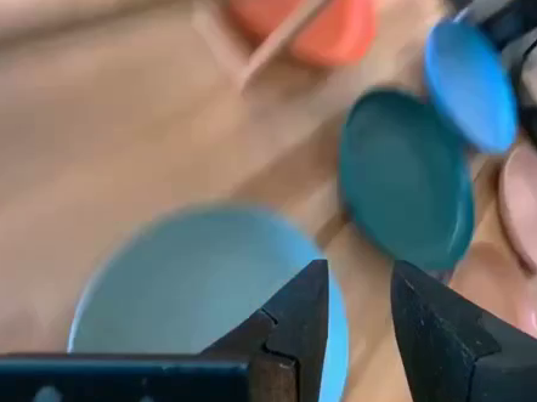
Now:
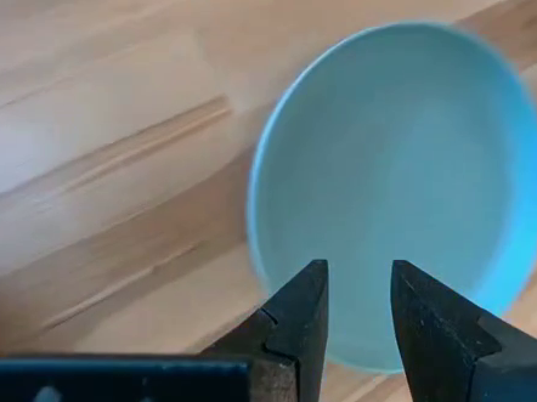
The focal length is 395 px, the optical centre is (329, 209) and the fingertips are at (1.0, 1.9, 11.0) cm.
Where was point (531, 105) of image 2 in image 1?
[300, 239]
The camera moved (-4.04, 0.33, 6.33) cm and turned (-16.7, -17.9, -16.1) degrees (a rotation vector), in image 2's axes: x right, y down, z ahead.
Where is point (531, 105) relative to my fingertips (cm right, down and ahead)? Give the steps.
Same point in image 1: (300, 239)
Lens distortion: small
Corrected for the turn = (300, 239) rotated by (16.7, 17.9, 16.1) degrees = (435, 131)
Disparity in x = 435 − 531 = -96 px
Pixels from centre = 435 − 329 = 106 px
Depth = (focal length × move right − pixels from centre × move ahead) ÷ disparity = (395 × (-4.04) − 106 × 6.33) ÷ (-96) = (-1595.8 − 670.98) ÷ (-96) = -2266.78 ÷ (-96) = 23.6 cm
Right of the camera ≈ 12.2 cm
Down from the camera ≈ -6.3 cm
Offset = (right, down, depth) − fingertips = (12.2, -6.3, 23.6) − (1.0, 1.9, 11.0) = (11.2, -8.2, 12.6) cm
Between the fingers? no
